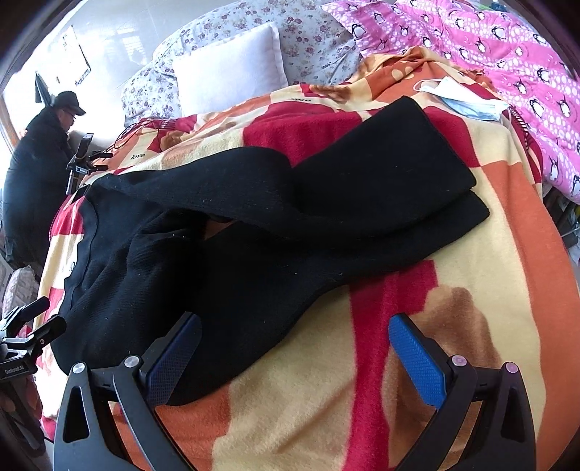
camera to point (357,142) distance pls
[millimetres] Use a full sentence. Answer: Relative to the camera, point (357,142) sits at a depth of 176 millimetres.
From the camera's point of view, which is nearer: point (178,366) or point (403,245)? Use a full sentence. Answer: Between point (178,366) and point (403,245), the one closer to the camera is point (178,366).
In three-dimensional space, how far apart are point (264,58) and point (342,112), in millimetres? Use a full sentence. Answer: Measured point to point, point (264,58) and point (342,112) are 560 millimetres apart.
